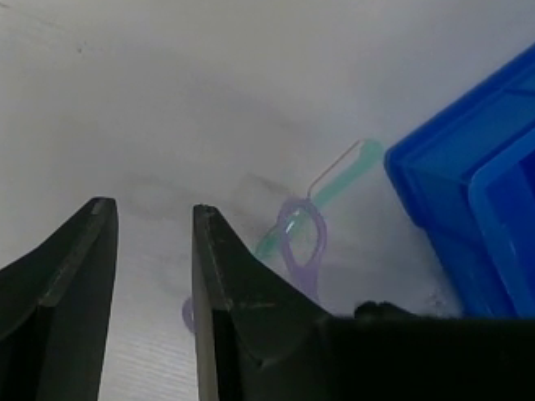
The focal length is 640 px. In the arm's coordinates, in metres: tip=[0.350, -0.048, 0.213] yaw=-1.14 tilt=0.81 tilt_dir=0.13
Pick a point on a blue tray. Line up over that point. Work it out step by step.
Blue tray: pixel (527, 195)
Where the gripper would land: (52, 129)
Offset right in the image ≈ 0.313 m
Offset up in the image ≈ -0.049 m
Image right, in the arm's axes = (cos(yaw), sin(yaw)) = (cos(-1.14), sin(-1.14)) = (0.418, -0.909)
Image up, in the arm's axes = (-sin(yaw), cos(yaw)) = (0.909, 0.418)
Move = offset right · image right + offset up · image up = 0.313 · (0.418, -0.909) + (-0.049) · (0.909, 0.418) = (0.086, -0.305) m
Goal = tip + move = (0.350, -0.048) + (0.086, -0.305) = (0.436, -0.353) m
Distance to move = √(0.086² + (-0.305)²) = 0.317 m
Lined up before moving (within 0.02 m)? 0.317 ≥ 0.02, so no
